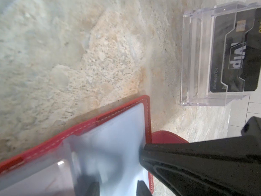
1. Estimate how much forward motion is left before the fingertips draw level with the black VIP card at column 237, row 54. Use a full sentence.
The black VIP card at column 237, row 54 lies ahead of the gripper tips, along the gripper axis, by 12.1 cm.
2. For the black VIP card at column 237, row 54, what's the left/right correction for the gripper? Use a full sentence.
Compared with the fingertips, the black VIP card at column 237, row 54 sits off to the side by 15.2 cm right.
